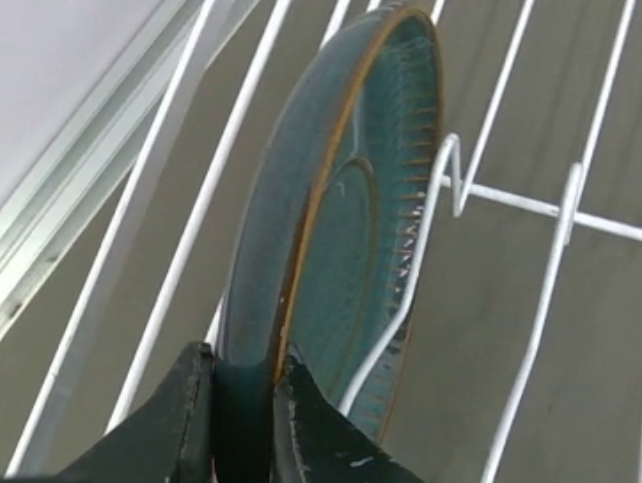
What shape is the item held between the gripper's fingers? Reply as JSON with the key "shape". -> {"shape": "round"}
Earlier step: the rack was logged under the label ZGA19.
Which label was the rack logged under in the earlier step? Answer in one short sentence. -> The rack was logged under the label ZGA19.
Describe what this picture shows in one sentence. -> A gripper with dark fingers holds a teal plate with a brown rim upright against a white wire rack.
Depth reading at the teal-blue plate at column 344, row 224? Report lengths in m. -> 0.185
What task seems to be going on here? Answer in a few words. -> Placing or removing a plate at a rack
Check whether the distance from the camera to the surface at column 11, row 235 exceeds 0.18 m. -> Yes.
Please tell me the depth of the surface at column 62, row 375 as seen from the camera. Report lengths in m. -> 0.248
